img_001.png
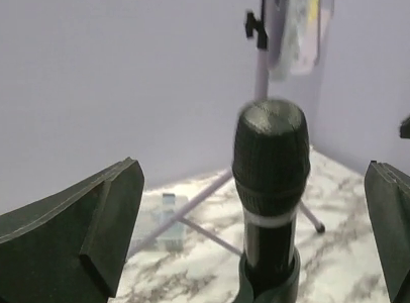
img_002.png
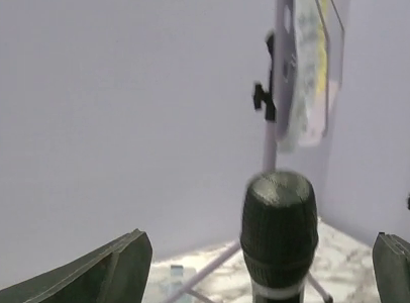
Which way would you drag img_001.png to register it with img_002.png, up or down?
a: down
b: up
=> a
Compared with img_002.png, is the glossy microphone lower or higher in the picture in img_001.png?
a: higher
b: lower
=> a
